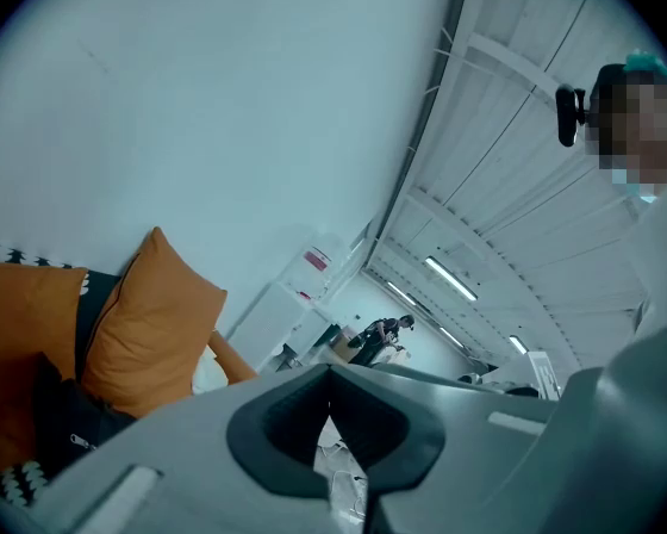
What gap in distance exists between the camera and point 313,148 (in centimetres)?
74.6

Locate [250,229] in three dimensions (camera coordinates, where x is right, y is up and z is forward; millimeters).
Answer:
(-367, 171, 755)

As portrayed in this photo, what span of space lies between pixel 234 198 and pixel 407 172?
7.279 feet

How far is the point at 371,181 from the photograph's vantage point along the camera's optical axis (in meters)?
1.626

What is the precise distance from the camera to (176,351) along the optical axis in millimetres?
413

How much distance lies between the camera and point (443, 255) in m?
3.225

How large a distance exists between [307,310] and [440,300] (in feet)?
16.761

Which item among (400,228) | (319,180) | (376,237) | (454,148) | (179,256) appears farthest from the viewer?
(376,237)

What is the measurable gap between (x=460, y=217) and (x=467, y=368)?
6.104 meters

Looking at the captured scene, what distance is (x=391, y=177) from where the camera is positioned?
6.737ft

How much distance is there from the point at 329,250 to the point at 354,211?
75.0 cm

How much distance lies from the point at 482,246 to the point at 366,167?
7.022 feet

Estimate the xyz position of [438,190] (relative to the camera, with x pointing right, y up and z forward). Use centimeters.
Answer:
(143.1, 105.7, 218.3)

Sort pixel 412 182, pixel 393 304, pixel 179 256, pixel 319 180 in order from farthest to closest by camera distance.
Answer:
pixel 393 304 → pixel 412 182 → pixel 319 180 → pixel 179 256

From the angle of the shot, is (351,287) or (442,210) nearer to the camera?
(442,210)

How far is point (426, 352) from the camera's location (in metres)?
5.448

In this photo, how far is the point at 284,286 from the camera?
120.6 cm

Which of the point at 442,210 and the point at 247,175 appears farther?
the point at 442,210

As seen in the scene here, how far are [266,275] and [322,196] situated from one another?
62.6 centimetres

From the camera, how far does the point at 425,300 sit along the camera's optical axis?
5.480m

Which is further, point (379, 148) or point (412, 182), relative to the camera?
point (412, 182)

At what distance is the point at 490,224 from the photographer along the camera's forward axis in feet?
6.348

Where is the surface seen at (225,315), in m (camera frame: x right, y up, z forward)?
(-0.661, -0.291, 0.979)
